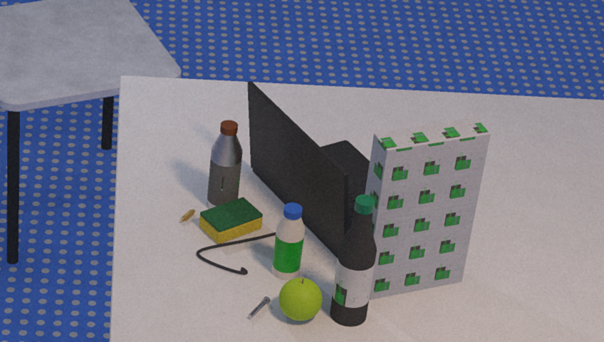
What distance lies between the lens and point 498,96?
11.289ft

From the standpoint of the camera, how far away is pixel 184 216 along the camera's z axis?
299.7 cm

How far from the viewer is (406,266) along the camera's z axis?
9.398 feet

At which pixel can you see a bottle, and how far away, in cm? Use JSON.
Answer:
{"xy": [288, 243], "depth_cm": 285.2}

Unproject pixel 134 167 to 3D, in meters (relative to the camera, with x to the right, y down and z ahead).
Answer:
(-0.300, -0.006, 3.117)

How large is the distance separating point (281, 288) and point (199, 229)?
249mm

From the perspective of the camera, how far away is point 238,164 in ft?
9.79

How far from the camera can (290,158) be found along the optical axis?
2978 mm

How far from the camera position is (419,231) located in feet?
9.29

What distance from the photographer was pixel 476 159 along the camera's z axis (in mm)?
2789

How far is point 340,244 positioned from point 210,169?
0.35m

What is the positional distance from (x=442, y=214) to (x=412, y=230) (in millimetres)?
56

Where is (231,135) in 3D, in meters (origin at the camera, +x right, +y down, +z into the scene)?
(-0.120, -0.061, 2.950)

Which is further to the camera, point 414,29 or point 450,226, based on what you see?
point 414,29

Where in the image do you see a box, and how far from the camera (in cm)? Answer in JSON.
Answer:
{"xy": [424, 203], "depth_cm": 279.9}

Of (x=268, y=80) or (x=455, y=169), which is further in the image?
(x=268, y=80)

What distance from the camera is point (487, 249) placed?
3024mm

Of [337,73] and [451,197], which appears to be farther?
[337,73]

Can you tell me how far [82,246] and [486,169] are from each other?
1.33 meters
